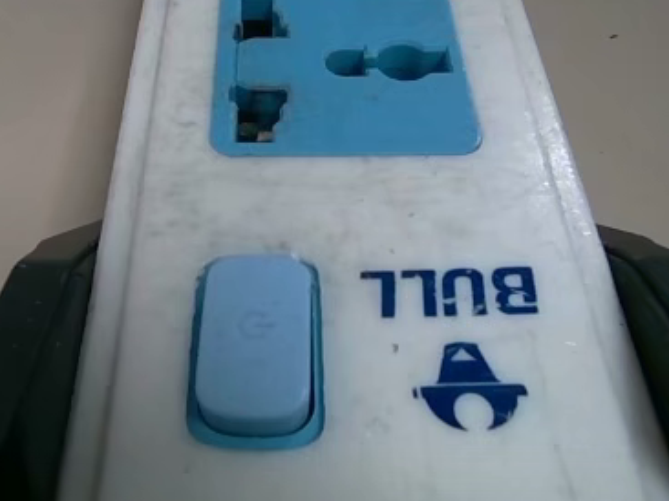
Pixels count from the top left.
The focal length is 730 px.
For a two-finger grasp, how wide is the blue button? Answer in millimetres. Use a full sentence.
A gripper closing on the blue button needs an opening of about 11 millimeters.
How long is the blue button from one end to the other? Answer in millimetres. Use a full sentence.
The actual length of the blue button is close to 17 millimeters.
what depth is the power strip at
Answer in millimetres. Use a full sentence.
The camera depth at the power strip is 67 millimeters.
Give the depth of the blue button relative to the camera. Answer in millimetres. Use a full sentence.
From the viewpoint of this photo, the blue button is 68 millimeters away.
